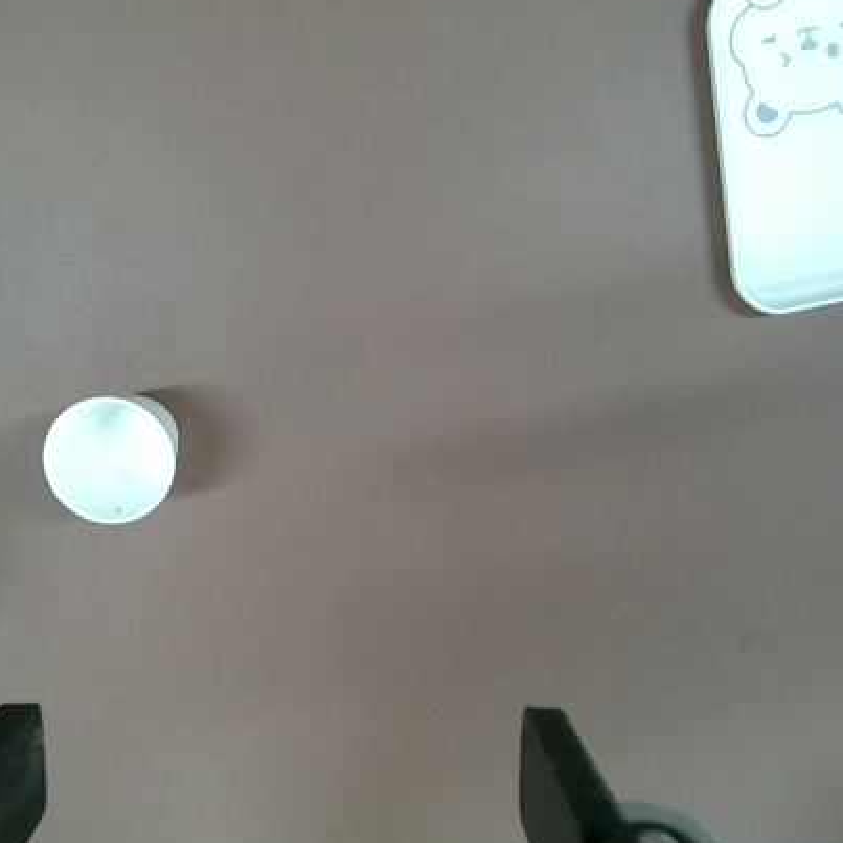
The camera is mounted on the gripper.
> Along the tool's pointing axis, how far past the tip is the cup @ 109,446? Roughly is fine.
Approximately 32 cm.
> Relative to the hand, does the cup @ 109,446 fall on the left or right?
The answer is left.
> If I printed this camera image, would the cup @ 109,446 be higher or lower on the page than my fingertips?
The cup @ 109,446 is higher in the camera image.
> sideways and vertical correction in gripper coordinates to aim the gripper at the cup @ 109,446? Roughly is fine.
Go 12 cm to the left and 3 cm up.
